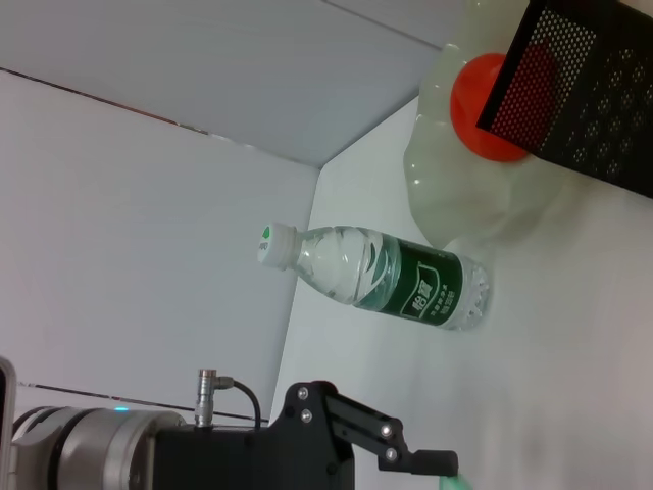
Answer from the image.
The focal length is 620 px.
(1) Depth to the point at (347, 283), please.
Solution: Estimated at 44.3 centimeters.
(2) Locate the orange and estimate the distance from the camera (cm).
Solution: (471, 98), 45.5 centimeters
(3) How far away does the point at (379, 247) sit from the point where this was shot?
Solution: Roughly 44.8 centimeters from the viewpoint.
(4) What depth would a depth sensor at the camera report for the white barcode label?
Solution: This image doesn't seem to have a white barcode label in it.
